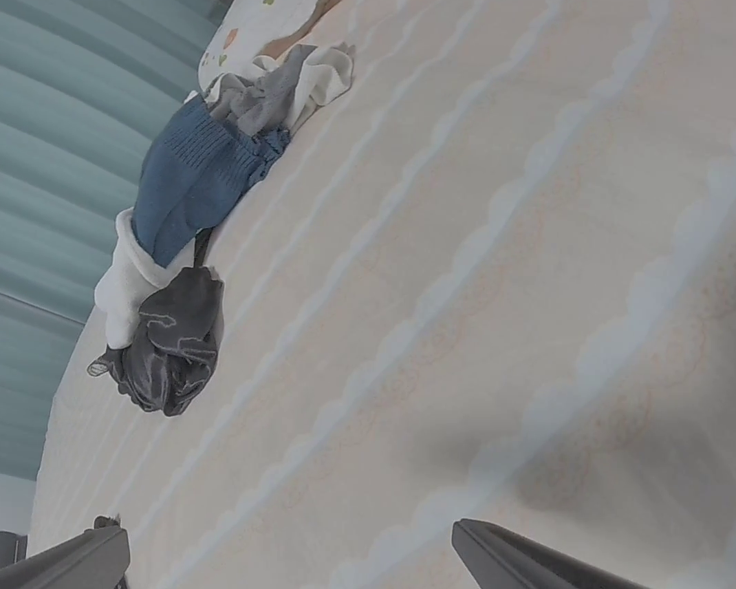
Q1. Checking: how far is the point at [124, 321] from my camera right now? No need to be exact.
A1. 36 centimetres

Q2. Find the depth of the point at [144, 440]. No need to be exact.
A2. 33 centimetres

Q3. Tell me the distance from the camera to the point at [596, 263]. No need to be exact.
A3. 13 centimetres

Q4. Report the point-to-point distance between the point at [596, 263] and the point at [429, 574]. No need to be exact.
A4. 14 centimetres

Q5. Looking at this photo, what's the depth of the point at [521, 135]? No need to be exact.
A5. 19 centimetres

